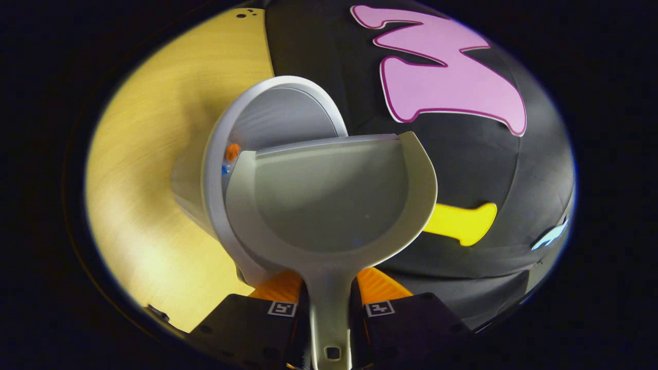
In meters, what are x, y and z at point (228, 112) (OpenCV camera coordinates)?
(-0.063, -0.054, 0.077)

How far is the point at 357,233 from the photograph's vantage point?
14.7 centimetres

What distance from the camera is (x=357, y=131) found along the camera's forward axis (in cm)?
34.3

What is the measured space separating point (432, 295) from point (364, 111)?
35.7 cm

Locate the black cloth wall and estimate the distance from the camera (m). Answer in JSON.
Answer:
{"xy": [452, 169], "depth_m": 0.289}

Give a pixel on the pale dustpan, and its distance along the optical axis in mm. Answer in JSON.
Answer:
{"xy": [334, 200], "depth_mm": 157}

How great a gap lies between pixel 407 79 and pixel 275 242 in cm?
37.8

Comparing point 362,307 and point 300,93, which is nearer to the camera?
point 362,307

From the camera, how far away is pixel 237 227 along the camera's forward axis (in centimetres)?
12.2

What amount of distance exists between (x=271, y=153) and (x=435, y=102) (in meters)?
0.321

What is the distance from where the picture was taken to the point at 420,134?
28.7 cm

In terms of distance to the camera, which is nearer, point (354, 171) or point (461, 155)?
point (354, 171)

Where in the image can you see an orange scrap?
(233, 151)

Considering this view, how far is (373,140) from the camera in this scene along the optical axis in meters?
0.163

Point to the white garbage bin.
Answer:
(267, 113)

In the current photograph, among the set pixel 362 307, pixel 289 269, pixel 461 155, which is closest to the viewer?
pixel 362 307

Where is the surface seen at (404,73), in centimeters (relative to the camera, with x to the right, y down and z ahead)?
(14.8, -26.1, 22.3)

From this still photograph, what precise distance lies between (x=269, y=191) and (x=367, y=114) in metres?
0.275

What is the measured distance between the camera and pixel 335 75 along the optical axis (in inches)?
10.98

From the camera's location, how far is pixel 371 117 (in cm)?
31.1

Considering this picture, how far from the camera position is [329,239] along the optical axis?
0.482ft
